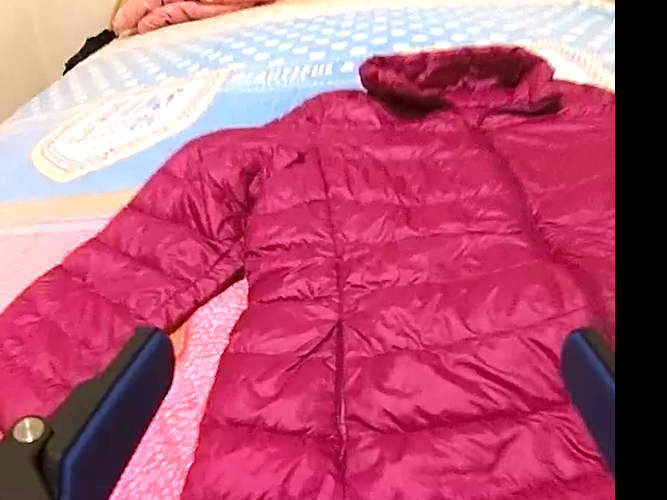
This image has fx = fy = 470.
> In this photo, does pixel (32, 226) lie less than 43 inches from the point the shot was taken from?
yes
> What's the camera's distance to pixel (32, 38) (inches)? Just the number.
70.4
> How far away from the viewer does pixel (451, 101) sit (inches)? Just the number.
18.0
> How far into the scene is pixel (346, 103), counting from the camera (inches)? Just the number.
18.9
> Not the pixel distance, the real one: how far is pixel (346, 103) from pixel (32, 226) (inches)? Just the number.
15.1
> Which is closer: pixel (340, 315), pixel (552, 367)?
pixel (552, 367)
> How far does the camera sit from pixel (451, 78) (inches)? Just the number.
20.6
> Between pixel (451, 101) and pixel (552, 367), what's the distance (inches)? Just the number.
13.0
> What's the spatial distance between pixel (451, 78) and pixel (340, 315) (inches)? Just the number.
15.1
